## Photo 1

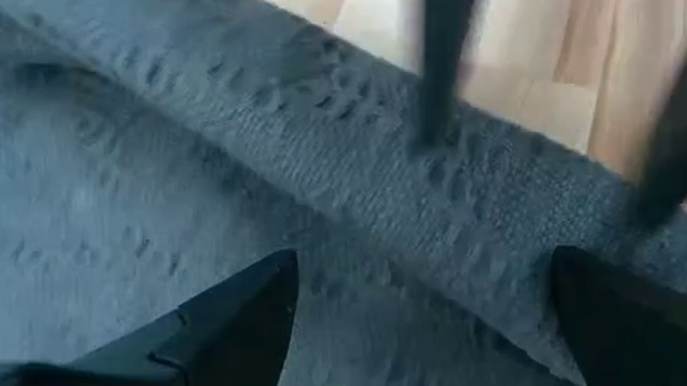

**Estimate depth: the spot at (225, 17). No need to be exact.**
0.12 m.

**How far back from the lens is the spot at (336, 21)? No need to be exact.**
0.16 m.

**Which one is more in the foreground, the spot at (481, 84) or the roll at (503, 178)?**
The roll at (503, 178).

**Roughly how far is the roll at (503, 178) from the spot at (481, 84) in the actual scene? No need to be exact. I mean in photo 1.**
0.05 m.

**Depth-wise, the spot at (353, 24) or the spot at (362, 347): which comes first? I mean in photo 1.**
The spot at (362, 347).

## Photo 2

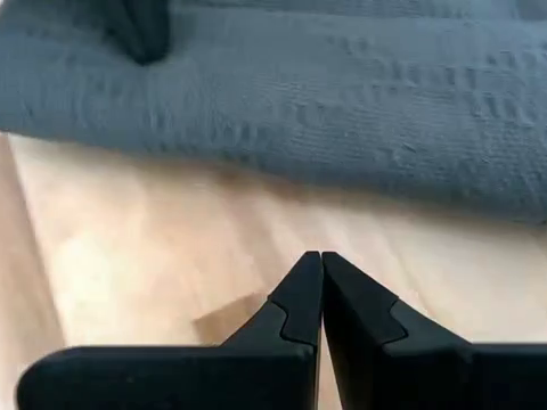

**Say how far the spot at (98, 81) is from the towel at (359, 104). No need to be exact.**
0.10 m.

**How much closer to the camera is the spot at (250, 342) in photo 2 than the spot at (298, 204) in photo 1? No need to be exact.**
0.07 m.

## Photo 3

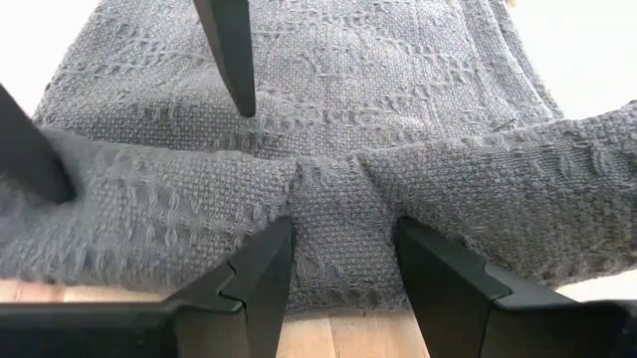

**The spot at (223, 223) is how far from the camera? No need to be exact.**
0.10 m.

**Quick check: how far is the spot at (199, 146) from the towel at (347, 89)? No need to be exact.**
0.07 m.

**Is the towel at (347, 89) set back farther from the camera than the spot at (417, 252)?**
Yes.

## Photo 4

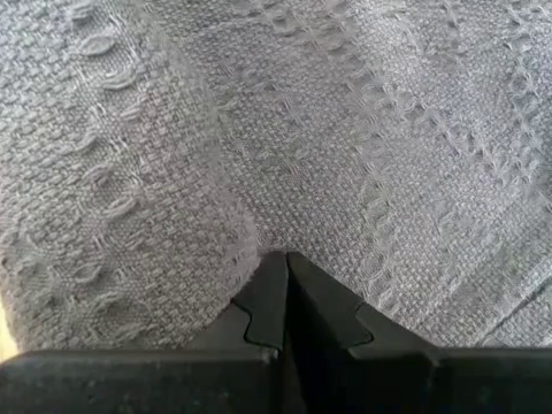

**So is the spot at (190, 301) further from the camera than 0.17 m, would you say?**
No.

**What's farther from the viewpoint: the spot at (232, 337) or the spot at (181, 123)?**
The spot at (181, 123).

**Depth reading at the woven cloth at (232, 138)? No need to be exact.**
0.11 m.

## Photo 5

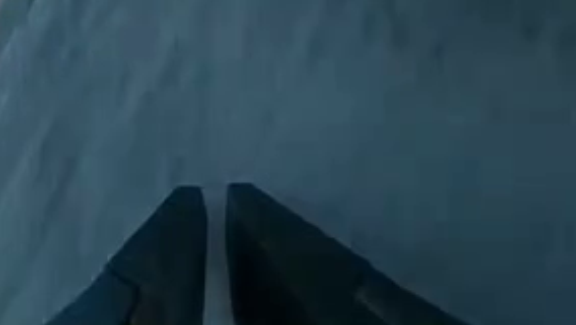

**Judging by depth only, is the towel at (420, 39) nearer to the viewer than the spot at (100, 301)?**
No.

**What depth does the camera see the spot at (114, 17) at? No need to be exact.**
0.12 m.

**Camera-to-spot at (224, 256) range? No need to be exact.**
0.11 m.

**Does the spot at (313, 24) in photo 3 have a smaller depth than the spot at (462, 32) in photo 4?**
No.

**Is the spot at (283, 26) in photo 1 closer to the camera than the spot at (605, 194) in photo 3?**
No.

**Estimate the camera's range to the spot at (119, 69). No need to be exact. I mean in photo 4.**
0.10 m.

